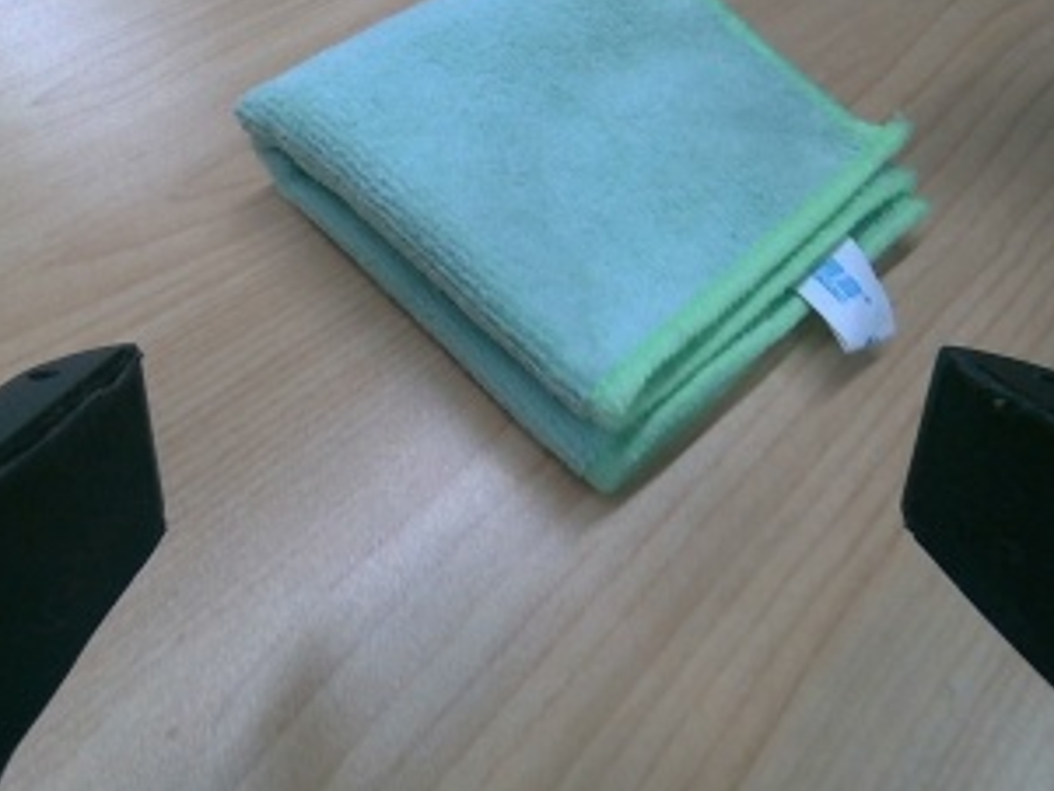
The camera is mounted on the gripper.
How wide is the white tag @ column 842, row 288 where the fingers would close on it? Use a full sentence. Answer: The estimated width of the white tag @ column 842, row 288 is 2.2 centimeters.
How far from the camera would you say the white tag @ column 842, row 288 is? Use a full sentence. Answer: The white tag @ column 842, row 288 lies at roughly 17.0 centimeters from the camera.
